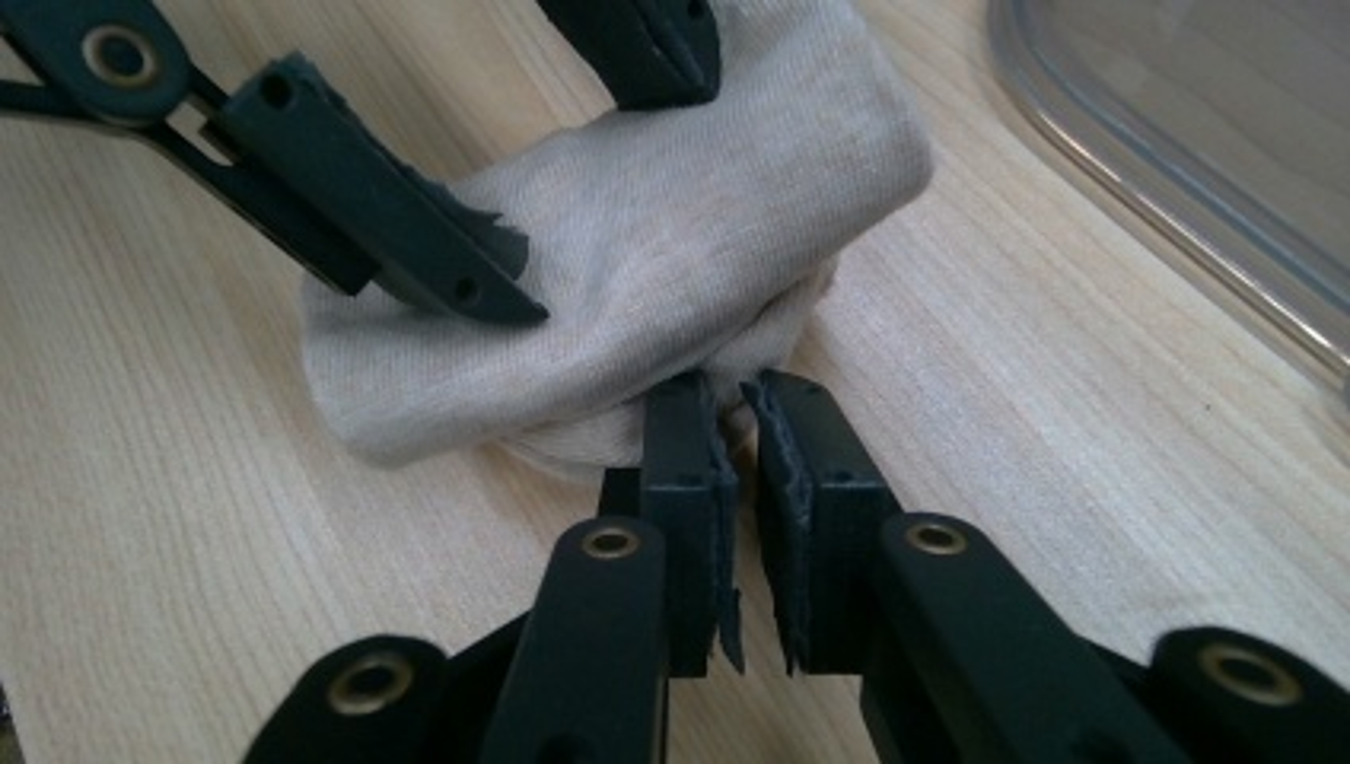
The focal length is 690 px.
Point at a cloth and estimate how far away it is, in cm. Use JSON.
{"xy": [692, 211], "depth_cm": 8.7}
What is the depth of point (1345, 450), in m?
0.107
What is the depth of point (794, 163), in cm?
8.2
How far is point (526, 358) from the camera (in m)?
0.090
